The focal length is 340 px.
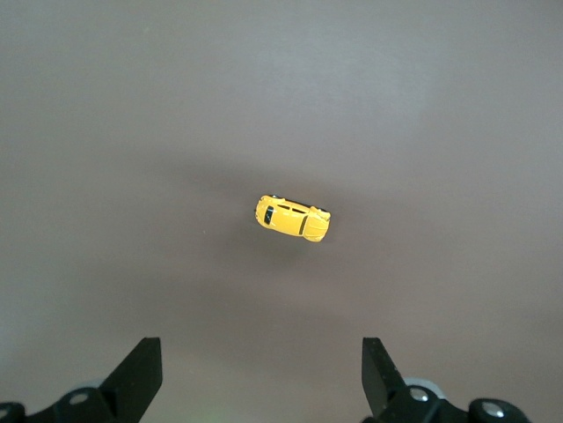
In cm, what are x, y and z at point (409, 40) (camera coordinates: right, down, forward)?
(16.0, -22.2, 43.2)

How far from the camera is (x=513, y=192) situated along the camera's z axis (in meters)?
0.477

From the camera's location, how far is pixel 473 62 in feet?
1.425

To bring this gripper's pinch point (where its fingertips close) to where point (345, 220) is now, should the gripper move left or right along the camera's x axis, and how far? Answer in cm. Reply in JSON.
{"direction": "right", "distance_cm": 10.0}

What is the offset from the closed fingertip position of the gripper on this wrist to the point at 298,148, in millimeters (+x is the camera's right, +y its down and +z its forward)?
(30, -155, 313)

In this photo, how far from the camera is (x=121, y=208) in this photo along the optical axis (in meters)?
0.514

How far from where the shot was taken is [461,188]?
47.9 cm

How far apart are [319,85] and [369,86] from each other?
66mm

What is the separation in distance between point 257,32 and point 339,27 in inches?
4.14

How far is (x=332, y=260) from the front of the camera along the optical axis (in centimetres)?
51.8

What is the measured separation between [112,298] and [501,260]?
0.613m

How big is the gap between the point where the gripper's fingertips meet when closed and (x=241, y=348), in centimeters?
43.9

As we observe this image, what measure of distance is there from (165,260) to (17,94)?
31.2 cm

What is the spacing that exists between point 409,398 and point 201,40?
46.8cm

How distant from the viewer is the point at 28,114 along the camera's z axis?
19.00 inches

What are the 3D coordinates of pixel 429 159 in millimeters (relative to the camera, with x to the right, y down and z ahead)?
(202, -78, 471)

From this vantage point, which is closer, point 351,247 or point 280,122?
point 280,122

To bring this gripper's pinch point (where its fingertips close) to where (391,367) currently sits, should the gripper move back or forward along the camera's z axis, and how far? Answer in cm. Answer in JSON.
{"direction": "back", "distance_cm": 4.3}

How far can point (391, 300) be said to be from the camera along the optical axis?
0.531 meters

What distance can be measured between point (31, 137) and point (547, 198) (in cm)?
74.5

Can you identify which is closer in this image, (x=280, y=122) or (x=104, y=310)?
(x=280, y=122)

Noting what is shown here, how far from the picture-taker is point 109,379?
11.8cm

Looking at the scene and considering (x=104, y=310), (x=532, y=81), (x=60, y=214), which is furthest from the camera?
(x=104, y=310)

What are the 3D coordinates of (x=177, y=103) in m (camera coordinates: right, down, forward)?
(-0.148, -0.154, 0.469)

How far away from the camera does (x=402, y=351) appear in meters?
0.553

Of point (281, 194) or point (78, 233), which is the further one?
point (78, 233)

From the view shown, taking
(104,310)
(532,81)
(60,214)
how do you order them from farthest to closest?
(104,310) → (60,214) → (532,81)
